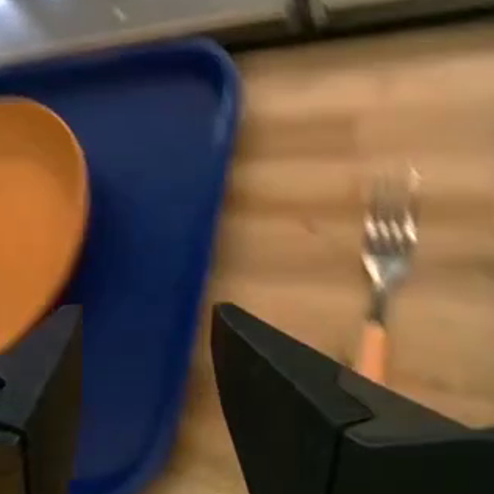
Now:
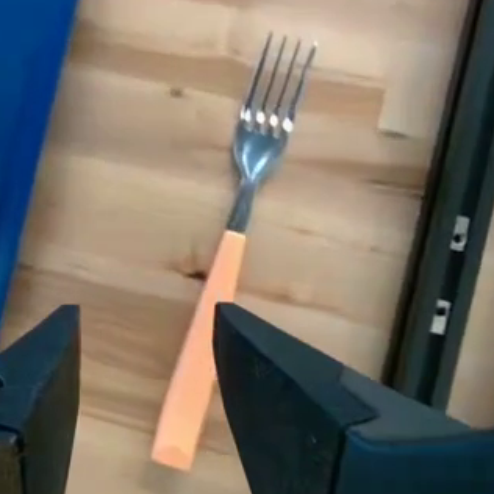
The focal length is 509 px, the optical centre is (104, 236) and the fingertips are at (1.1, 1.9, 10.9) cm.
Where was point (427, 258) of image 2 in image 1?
out of view
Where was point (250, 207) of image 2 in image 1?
[385, 305]
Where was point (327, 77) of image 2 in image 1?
[440, 198]
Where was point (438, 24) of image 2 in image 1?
out of view
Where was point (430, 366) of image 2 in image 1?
out of view
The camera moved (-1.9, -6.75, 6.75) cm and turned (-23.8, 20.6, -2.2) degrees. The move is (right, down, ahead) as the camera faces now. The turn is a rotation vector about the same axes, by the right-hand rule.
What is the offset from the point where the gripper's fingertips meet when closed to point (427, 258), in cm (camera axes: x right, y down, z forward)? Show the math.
Match in image 1: out of view, so can't triangulate
Depth by eye ≈ 21.6 cm
Right of the camera ≈ 13.9 cm
Down from the camera ≈ 1.0 cm
From the fingertips = (right, down, depth) - fingertips = (13.9, 1.0, 21.6) - (1.1, 1.9, 10.9) = (12.8, -0.9, 10.7) cm
Between the fingers? no
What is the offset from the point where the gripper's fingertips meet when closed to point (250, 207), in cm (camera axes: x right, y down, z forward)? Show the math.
Match in image 1: (385, 305)
Lens distortion: small
Corrected for the turn = (385, 305) rotated by (23.8, -20.6, 2.2) degrees = (182, 98)
Disparity in y = 98 - 207 = -109 px
Pixels from centre = 98 - 236 = -138 px
Depth = (focal length * move down - pixels from centre * move ahead) / disparity = (509 * (-6.75) - (-138) * 6.75) / (-109) = (-3435.75 - (-931.5)) / (-109) = -2504.25 / (-109) = 23.0 cm
Right of the camera = (x - centre x) * depth / focal length = (250 - 104) * 23.0 / 509 = 6.6 cm
Down from the camera = (y - centre y) * depth / focal length = (207 - 236) * 23.0 / 509 = -1.3 cm
From the fingertips = (right, down, depth) - fingertips = (6.6, -1.3, 23.0) - (1.1, 1.9, 10.9) = (5.5, -3.2, 12.1) cm
Between the fingers? no
